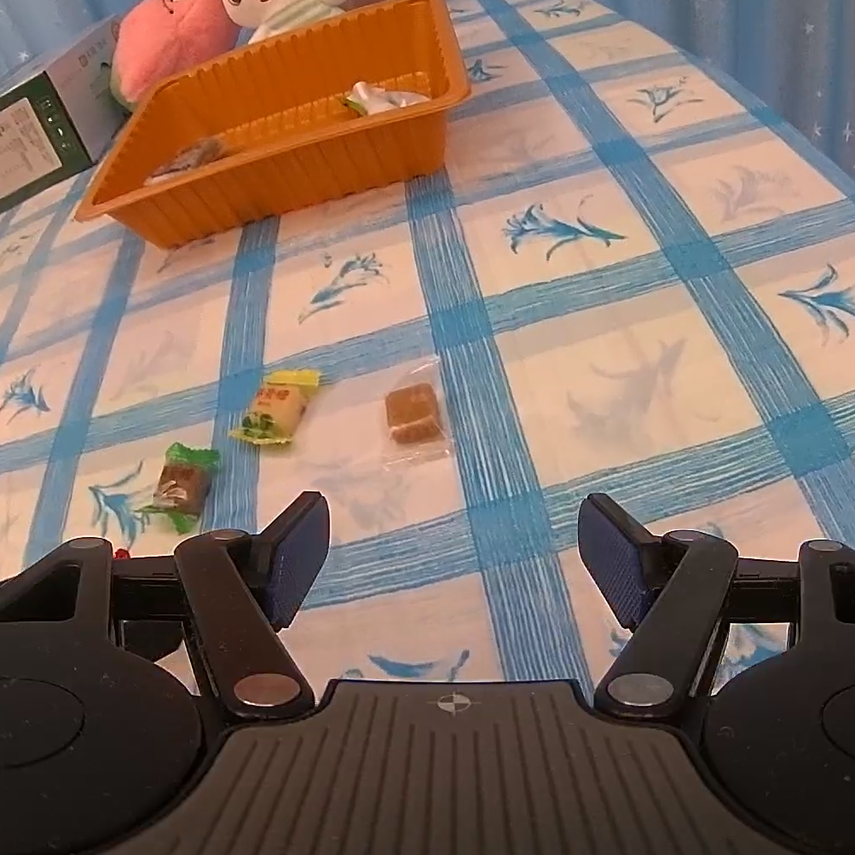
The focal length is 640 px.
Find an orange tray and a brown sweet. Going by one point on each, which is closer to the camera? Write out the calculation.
Orange tray: pixel (300, 150), depth ≈ 35.9 cm
Brown sweet: pixel (413, 408), depth ≈ 26.1 cm
Depths: 26.1 < 35.9
Closer to the camera: brown sweet
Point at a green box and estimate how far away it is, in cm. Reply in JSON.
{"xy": [49, 119], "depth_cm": 54.7}
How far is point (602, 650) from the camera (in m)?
0.186
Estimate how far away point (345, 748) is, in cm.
4.9
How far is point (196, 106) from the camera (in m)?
0.505
